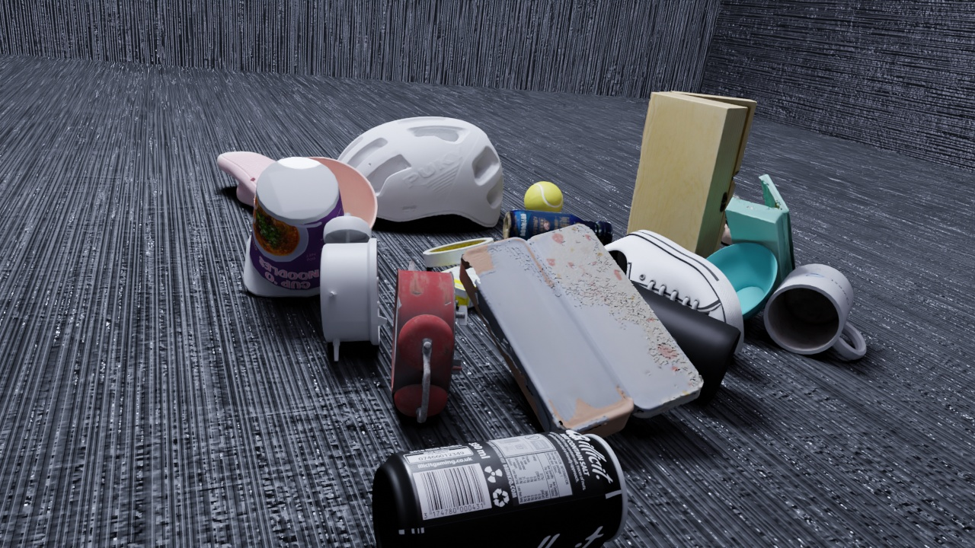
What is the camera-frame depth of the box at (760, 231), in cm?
90.1
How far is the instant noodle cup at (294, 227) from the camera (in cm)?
75.9
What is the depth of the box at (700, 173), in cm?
98.8
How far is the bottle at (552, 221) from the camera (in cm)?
103.9
